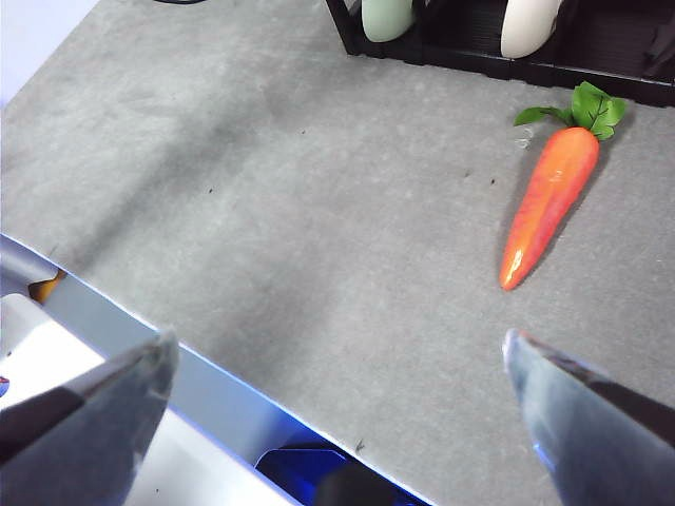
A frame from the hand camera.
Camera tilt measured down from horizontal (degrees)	57 degrees
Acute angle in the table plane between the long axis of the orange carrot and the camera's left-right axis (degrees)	55 degrees
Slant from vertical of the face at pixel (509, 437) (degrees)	90 degrees
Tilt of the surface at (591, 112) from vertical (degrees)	66 degrees
